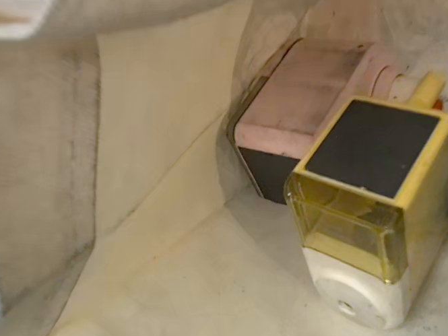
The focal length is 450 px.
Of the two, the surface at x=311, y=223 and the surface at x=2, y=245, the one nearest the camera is the surface at x=2, y=245.
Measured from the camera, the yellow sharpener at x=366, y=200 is 16.2 cm away.
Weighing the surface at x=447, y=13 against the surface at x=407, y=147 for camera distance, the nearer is the surface at x=407, y=147.
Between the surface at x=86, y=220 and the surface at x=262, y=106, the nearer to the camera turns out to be the surface at x=86, y=220.
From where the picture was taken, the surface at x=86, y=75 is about 10.1 cm away.
